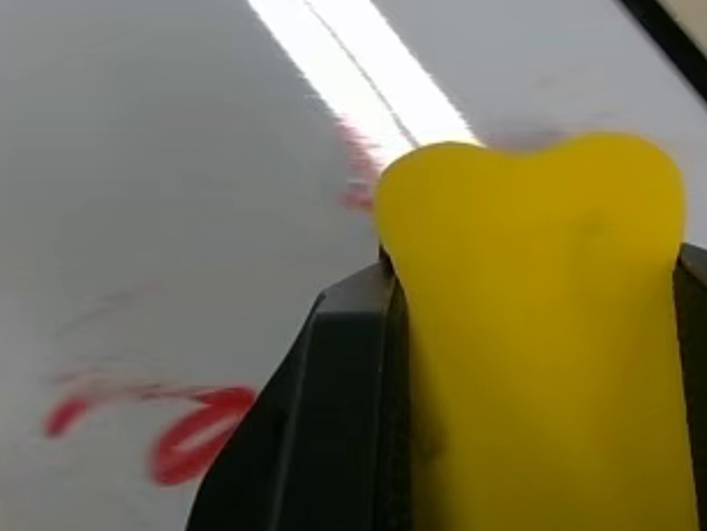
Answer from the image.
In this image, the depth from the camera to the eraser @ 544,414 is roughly 8.7 centimetres.
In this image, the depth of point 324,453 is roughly 6.8 centimetres.
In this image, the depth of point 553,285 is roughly 9.1 centimetres.
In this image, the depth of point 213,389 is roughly 12.1 centimetres.
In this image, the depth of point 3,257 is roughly 12.6 centimetres.
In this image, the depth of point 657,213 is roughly 9.2 centimetres.
